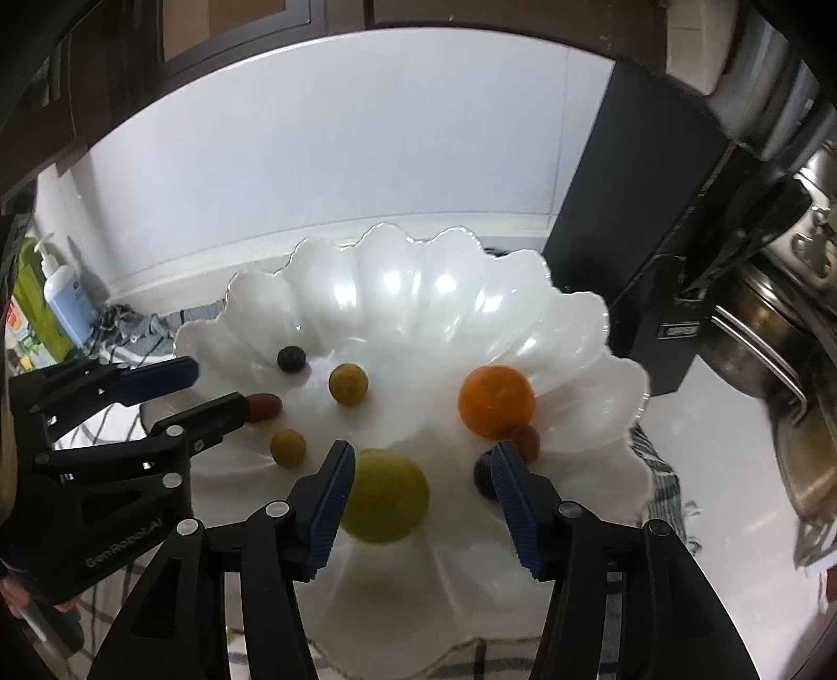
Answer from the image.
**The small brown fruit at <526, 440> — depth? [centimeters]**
Approx. 15.9 cm

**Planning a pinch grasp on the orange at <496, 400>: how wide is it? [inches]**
Approx. 1.7 in

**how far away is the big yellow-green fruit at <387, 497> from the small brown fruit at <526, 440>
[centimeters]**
Approx. 7.7 cm

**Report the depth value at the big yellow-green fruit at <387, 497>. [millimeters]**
Approx. 130 mm

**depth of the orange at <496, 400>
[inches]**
Approx. 6.8 in

